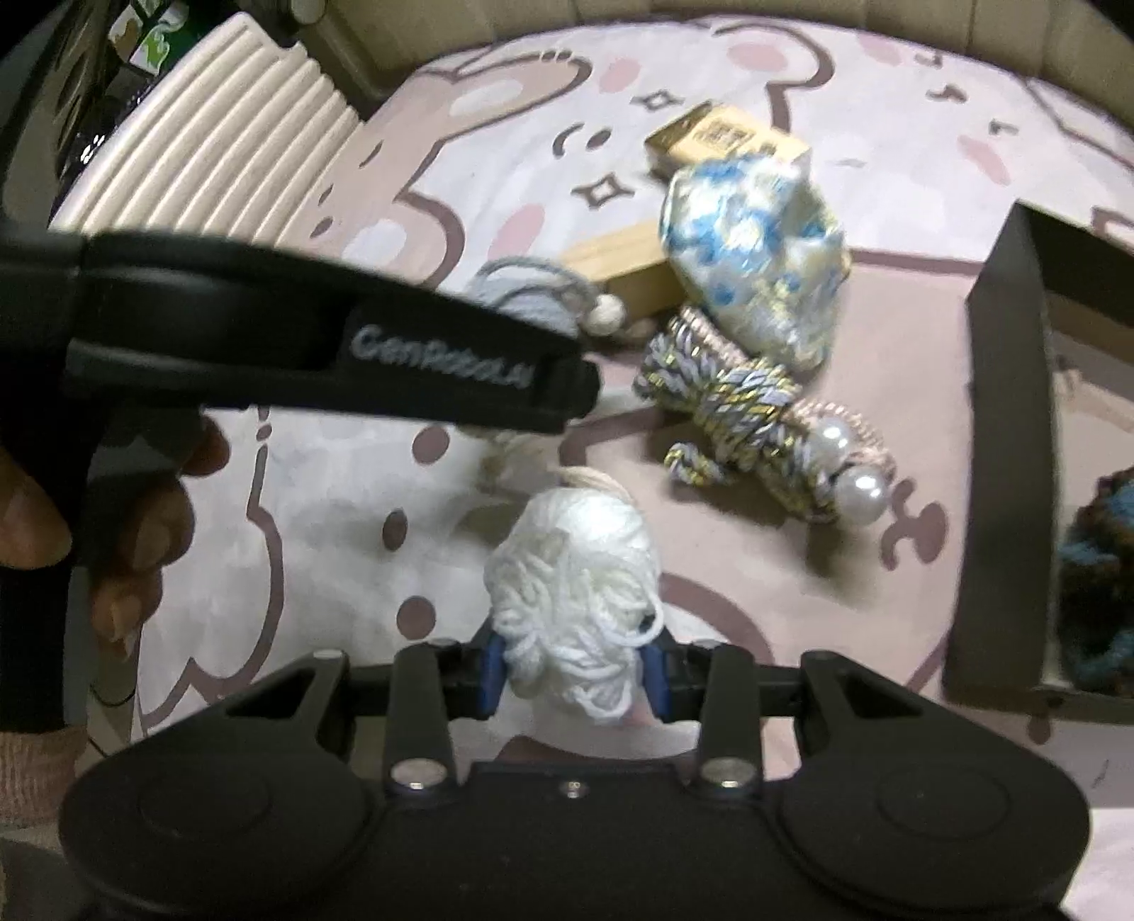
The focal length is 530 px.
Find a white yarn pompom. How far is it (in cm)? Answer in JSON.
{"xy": [573, 577], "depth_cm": 12.3}
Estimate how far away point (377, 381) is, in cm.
6.6
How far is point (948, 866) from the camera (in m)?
0.032
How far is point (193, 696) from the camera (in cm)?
26.2
